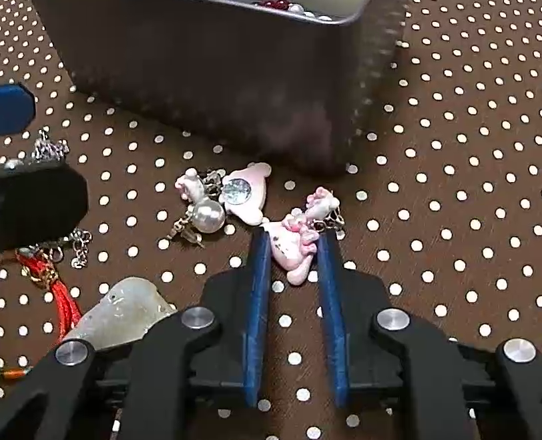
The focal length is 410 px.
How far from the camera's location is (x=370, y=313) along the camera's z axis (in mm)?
88

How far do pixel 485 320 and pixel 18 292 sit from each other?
0.538 ft

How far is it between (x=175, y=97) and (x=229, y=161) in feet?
0.104

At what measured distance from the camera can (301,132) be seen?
0.128 metres

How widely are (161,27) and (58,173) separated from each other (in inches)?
2.47

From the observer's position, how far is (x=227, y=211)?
0.140 m

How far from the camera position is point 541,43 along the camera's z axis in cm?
17.2

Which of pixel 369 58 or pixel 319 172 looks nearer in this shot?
pixel 369 58

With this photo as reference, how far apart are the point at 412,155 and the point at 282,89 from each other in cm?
6.3

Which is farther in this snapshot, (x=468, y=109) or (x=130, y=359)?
(x=468, y=109)

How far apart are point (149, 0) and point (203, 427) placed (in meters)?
0.128

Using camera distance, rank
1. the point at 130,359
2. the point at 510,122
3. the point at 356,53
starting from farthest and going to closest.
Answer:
the point at 510,122, the point at 356,53, the point at 130,359

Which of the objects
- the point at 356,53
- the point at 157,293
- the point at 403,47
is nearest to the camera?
the point at 356,53

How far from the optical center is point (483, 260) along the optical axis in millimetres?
127

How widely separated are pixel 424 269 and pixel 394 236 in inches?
0.60

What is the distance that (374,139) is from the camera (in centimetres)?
15.4

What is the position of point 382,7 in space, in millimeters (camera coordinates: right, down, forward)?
(33, -62, 107)

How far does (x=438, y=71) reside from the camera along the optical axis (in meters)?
0.168

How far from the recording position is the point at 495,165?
14.3 centimetres

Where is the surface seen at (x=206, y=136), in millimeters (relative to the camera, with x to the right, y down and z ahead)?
(-26, -33, 159)

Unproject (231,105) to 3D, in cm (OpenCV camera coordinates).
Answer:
(-1.3, -3.8, 13.3)

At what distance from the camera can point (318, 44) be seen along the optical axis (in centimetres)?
9.3

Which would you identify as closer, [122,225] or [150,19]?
[150,19]
